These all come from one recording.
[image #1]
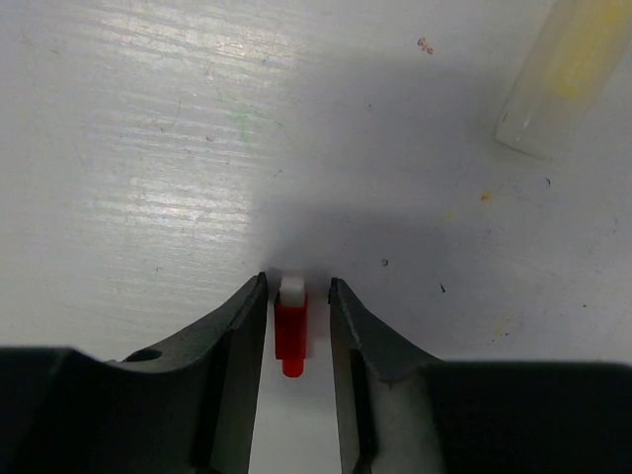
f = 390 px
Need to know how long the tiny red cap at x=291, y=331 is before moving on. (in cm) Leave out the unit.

4.2

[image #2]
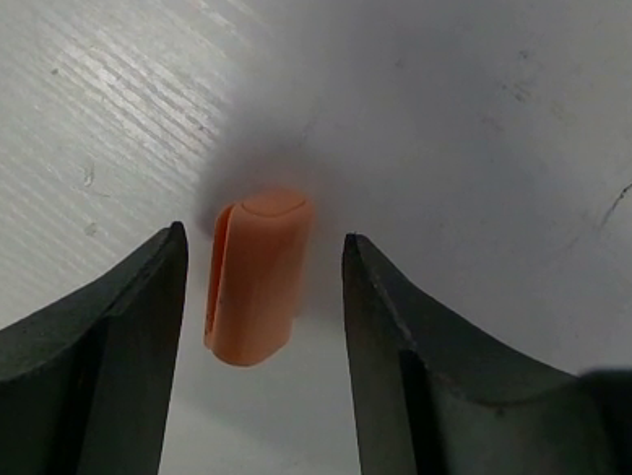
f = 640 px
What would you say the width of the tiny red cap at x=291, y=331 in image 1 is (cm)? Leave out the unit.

1.2

